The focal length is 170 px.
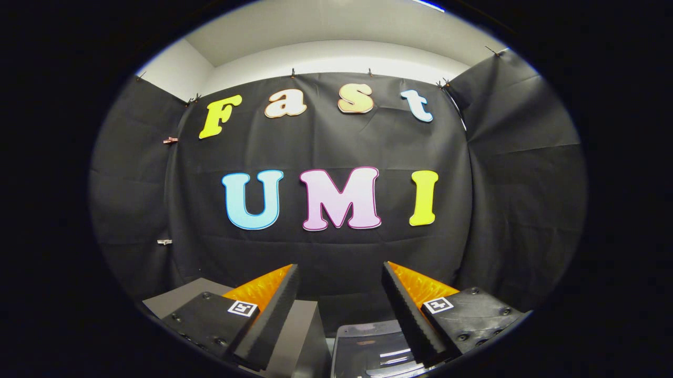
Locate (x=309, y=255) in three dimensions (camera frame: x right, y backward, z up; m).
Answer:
(-0.139, -0.744, -0.315)

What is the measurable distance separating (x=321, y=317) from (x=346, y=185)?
2.758 ft

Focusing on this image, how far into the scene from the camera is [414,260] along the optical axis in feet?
2.498

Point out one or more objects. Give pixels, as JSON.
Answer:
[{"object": "pale band", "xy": [336, 50]}]

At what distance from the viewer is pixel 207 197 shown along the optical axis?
0.721m

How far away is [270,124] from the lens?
2.474ft

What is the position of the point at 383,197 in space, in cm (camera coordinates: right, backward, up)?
(19.8, -76.9, -0.4)

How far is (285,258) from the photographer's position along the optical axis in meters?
0.738

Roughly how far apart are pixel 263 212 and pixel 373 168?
0.560 metres

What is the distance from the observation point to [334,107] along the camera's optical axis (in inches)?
30.37

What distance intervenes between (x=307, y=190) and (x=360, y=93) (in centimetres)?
67.6

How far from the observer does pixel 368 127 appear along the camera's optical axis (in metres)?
0.779

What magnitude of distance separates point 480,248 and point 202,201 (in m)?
1.558

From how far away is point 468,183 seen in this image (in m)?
0.797

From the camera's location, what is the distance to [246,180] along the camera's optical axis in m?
0.739
